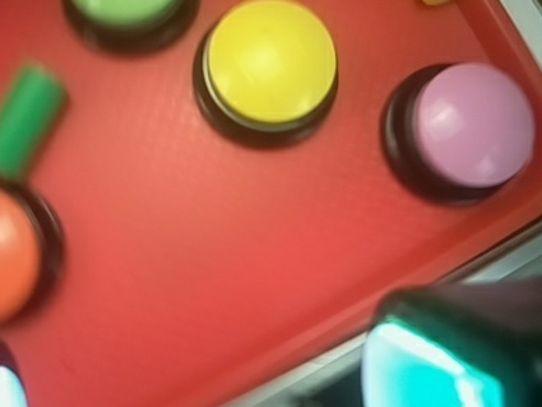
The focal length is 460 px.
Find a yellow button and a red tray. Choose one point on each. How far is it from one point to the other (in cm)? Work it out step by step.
Yellow button: at (271, 60), depth ≈ 28.5 cm
Red tray: at (224, 260), depth ≈ 30.9 cm
Gap in the image plane ≈ 13.0 cm
Depth gap = 30.9 - 28.5 = 2.4 cm
Distance = sqrt(gap in the image plane^2 + depth gap^2) = sqrt(13.0^2 + 2.4^2) = 13.2 cm
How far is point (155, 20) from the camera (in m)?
0.30
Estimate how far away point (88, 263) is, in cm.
30.8
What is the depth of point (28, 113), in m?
0.30
